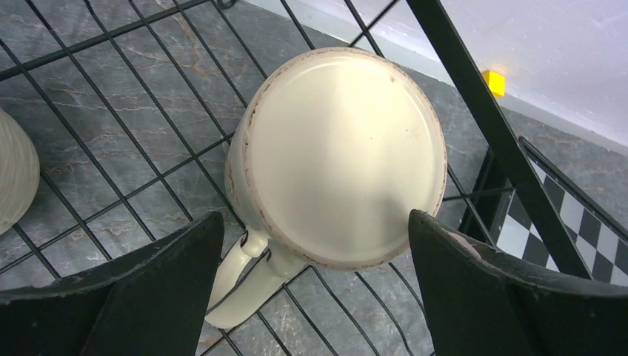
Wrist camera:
On which side, left or right, of the fingers is the handle at 236,302?
left
Quick sanity check: is the cream mug at 336,157 closer than 2 centimetres to the end effector tips? Yes or no?
no
Where along the depth axis is the handle at 236,302, counting from the camera? In cm, please.
roughly 15.9 centimetres
fingertips to the black-and-white checkered board at 603,248, forward component along the tool axis only? In cm, please.
roughly 8.8 centimetres
Is the target, the black-and-white checkered board at 603,248, left or right of where the fingers are?
right
